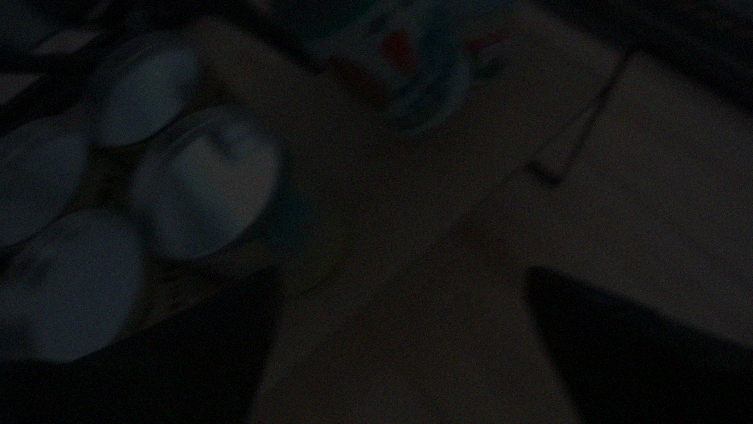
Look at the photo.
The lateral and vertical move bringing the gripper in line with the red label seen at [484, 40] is 5.3 centimetres to the right and 7.2 centimetres up.
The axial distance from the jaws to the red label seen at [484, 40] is 14.3 centimetres.
